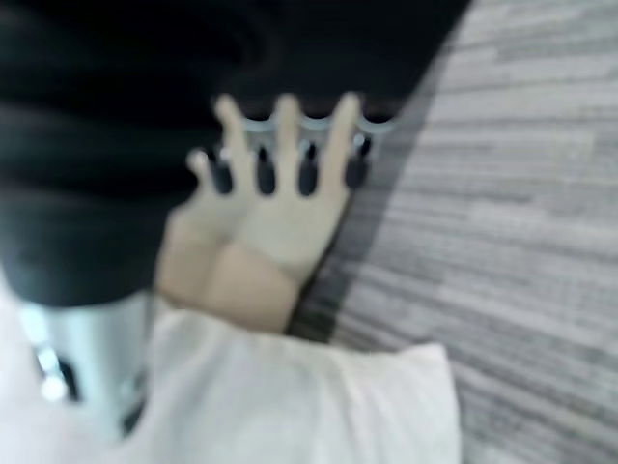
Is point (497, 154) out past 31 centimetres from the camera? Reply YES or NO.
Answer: YES
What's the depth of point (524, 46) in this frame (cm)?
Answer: Around 50.3 centimetres.
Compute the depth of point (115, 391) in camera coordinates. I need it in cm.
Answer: That's 12.1 centimetres.
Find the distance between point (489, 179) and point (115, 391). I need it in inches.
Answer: Around 20.2 inches, point to point.
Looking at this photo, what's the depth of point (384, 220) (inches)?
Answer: Roughly 20.4 inches.
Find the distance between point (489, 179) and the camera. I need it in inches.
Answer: Depth: 17.8 inches.
